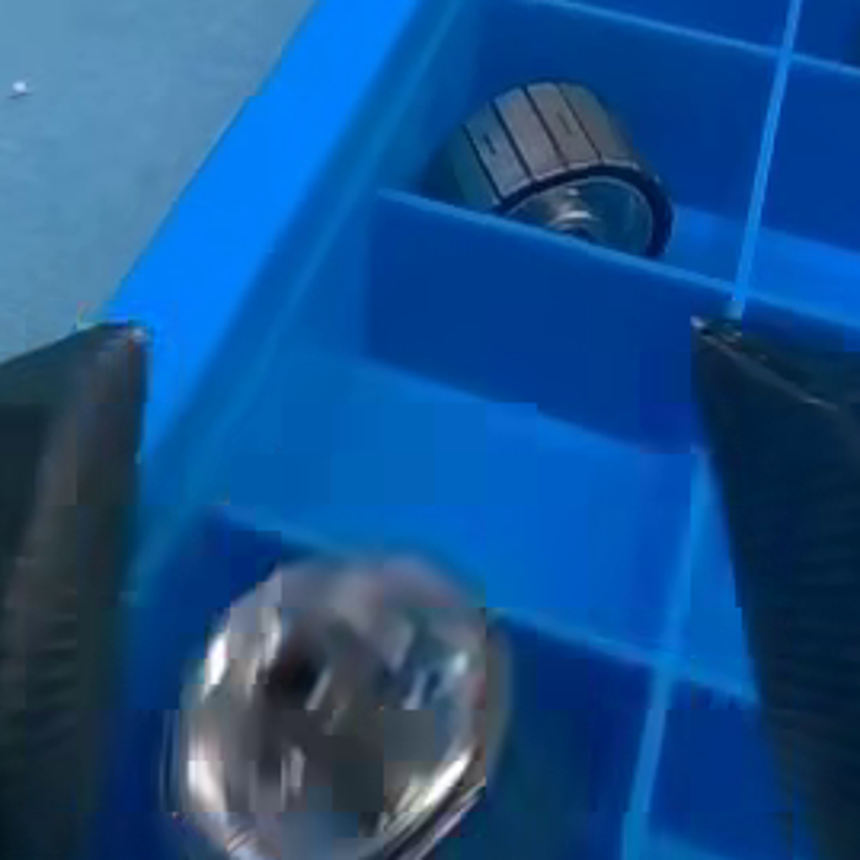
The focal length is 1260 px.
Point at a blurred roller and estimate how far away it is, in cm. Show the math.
Pixel: (337, 724)
Edges: (172, 726), (501, 746)
Apparent size = sqrt((501 - 172)^2 + (746 - 726)^2) = 330 px
True size: about 3.1 cm
Distance from the camera = focal length * true size / apparent size = 1260 * 3.1 / 330 = 11.8 cm
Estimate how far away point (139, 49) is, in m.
0.27
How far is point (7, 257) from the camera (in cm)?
22.1
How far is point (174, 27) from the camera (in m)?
0.27
